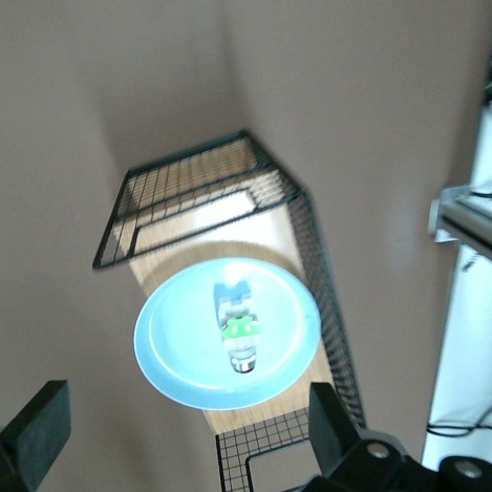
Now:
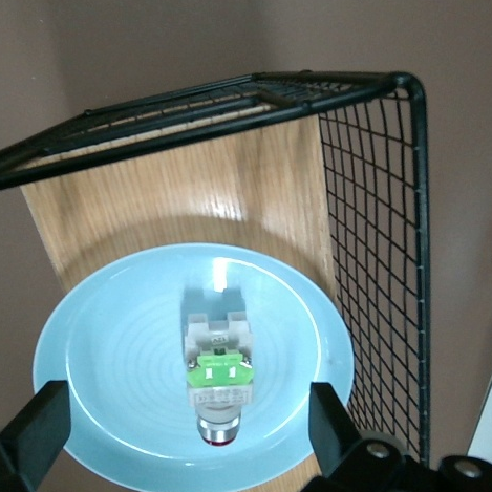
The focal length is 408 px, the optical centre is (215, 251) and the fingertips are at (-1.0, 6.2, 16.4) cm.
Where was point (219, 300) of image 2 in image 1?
[235, 288]
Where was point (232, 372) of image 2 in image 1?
[248, 328]
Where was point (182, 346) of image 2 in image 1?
[216, 317]
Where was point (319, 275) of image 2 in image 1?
[292, 266]
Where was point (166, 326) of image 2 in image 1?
[206, 307]
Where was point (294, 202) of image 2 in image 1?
[272, 228]
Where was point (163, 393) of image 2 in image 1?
[207, 346]
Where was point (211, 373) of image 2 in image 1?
[236, 330]
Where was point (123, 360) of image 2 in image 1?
[182, 330]
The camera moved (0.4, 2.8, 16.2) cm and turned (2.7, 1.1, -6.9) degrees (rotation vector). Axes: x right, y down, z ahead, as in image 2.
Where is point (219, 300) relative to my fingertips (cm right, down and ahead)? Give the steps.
Same point in image 1: (235, 288)
Lens distortion: small
Without the rotation = (235, 288) rotated by (-2.7, -1.1, 6.9) degrees = (221, 309)
Shift in y = 309 - 300 = 9 px, too small to triangulate
Depth ≈ 22.9 cm
Right of the camera = (x - centre x) × depth / focal length = (219 - 215) × 22.9 / 408 = 0.2 cm
Down from the camera = (y - centre y) × depth / focal length = (300 - 251) × 22.9 / 408 = 2.8 cm
From the fingertips = (right, down, depth) - fingertips = (0.2, 2.8, 22.9) - (-1.0, 6.2, 16.4) = (1.2, -3.4, 6.5) cm
Between the fingers? no
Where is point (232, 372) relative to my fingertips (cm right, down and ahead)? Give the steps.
Same point in image 1: (248, 328)
Lens distortion: small
Without the rotation = (248, 328) rotated by (-2.7, -1.1, 6.9) degrees = (230, 351)
Shift in y = 351 - 372 = -21 px
Pixels from centre = 351 - 251 = 100 px
Depth = (focal length × move down - pixels from centre × move ahead) / shift = (408 × 2.8 - 100 × 16.2) / (-21) = (1142.4 - 1620) / (-21) = -477.6 / (-21) = 22.7 cm
Right of the camera = (x - centre x) × depth / focal length = (232 - 215) × 22.7 / 408 = 0.9 cm
Down from the camera = (y - centre y) × depth / focal length = (372 - 251) × 22.7 / 408 = 6.7 cm
From the fingertips = (right, down, depth) - fingertips = (0.9, 6.7, 22.7) - (-1.0, 6.2, 16.4) = (1.9, 0.5, 6.3) cm
Between the fingers? no
